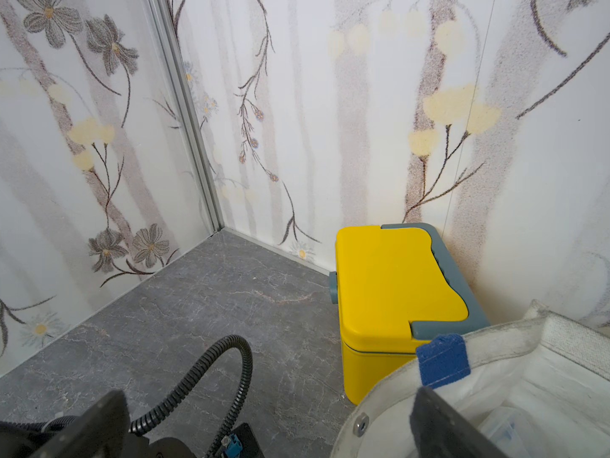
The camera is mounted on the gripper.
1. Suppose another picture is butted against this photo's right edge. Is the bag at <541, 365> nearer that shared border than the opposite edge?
Yes.
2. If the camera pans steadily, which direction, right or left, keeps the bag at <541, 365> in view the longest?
Right.
